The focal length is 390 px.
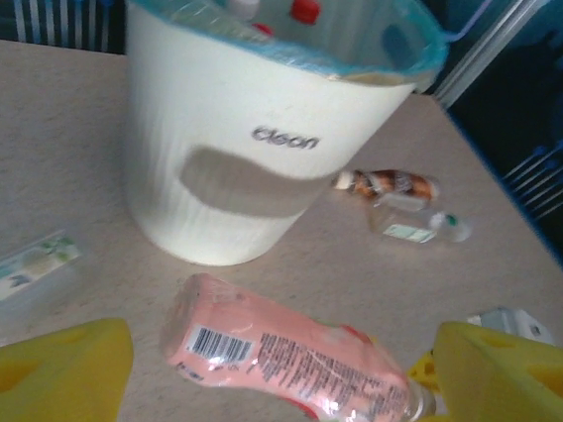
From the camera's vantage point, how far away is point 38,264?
0.33 meters

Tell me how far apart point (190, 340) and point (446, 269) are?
50.0 cm

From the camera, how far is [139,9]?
0.24m

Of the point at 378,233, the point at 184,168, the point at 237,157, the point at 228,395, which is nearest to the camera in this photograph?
the point at 237,157

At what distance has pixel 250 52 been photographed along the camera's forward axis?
219 mm

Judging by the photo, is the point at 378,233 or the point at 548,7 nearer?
the point at 378,233

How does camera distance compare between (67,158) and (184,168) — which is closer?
(184,168)

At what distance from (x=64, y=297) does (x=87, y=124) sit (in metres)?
0.25

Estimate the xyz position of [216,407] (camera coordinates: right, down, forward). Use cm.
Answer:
(-6.2, 18.8, 37.1)

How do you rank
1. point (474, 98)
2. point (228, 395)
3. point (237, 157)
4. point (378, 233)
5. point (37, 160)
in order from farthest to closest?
point (474, 98) → point (378, 233) → point (37, 160) → point (228, 395) → point (237, 157)

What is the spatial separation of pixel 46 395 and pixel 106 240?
393 millimetres

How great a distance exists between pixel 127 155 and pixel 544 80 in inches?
32.22

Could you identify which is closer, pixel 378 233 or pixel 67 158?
pixel 67 158

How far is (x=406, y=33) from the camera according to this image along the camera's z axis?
1.179ft

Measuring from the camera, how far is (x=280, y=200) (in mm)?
355

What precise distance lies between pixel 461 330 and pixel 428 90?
97.9 centimetres

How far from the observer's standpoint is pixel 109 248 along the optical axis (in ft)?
1.38

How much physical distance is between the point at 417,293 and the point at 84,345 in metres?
0.54

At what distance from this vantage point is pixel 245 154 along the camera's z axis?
0.29 m

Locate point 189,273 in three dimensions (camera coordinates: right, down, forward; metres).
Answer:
(-0.105, 0.071, 0.440)

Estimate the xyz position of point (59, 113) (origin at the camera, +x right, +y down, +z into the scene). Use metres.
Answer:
(-0.293, -0.129, 0.497)

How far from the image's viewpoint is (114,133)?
51.4 cm

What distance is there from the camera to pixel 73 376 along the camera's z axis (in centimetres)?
7.0
